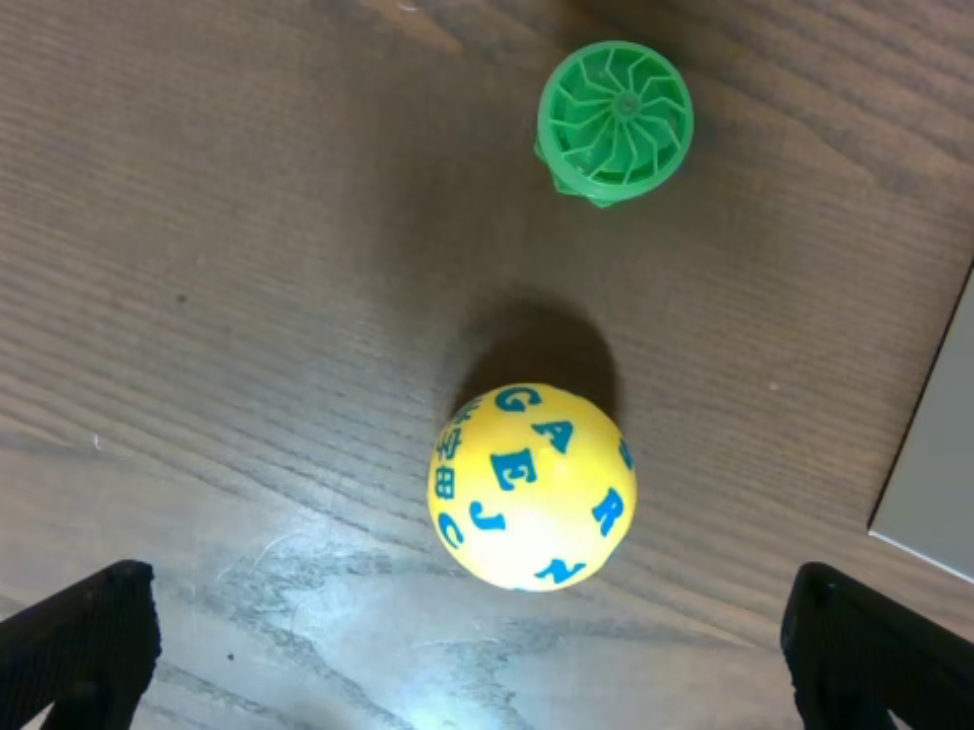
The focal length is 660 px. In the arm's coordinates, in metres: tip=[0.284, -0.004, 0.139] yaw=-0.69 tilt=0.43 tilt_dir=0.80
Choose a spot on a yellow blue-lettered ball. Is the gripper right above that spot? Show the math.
Yellow blue-lettered ball: at (530, 465)
Where the gripper would land: (444, 471)
Gap right in the picture: about 0.023 m
Gap up in the picture: about 0.005 m
Picture right, in the arm's axes = (cos(yaw), sin(yaw)) = (cos(-0.69), sin(-0.69)) = (0.771, -0.637)
Picture up, in the arm's axes = (-sin(yaw), cos(yaw)) = (0.637, 0.771)
Move = gap right * picture right + gap up * picture up = 0.023 * (0.771, -0.637) + 0.005 * (0.637, 0.771) = (0.021, -0.011) m
Goal = tip + move = (0.284, -0.004) + (0.021, -0.011) = (0.305, -0.015) m
Distance to move = sqrt(0.021^2 + (-0.011)^2) = 0.024 m
Lined up (within 0.02 m)? 0.024 >= 0.02, so no
